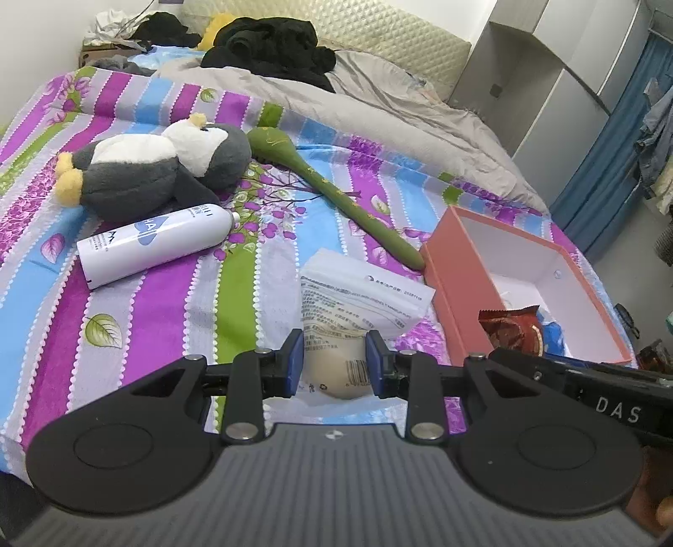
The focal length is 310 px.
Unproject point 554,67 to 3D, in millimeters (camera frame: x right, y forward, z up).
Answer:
(1449, 1392, 1308)

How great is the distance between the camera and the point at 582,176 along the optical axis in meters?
1.932

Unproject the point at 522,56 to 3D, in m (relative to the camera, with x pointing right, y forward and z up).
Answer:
(1.388, 1.650, 1.556)

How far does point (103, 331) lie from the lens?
0.268 metres

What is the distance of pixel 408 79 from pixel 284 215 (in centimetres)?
102.3

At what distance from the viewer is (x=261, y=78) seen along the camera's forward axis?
0.716m

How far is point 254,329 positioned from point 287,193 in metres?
0.294

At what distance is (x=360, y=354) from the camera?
14.3cm

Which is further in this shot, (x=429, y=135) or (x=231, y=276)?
(x=429, y=135)

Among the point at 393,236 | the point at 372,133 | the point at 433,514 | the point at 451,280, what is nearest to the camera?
the point at 433,514

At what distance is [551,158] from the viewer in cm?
186.7

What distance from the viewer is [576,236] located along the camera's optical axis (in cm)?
198.6

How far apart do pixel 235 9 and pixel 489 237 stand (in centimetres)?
185.3

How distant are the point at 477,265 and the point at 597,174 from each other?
2.491 m

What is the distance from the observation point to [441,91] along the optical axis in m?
1.861

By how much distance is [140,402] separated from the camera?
0.204ft

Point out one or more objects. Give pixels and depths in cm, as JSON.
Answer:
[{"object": "white pouch", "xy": [358, 303], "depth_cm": 15.2}]

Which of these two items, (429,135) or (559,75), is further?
(559,75)
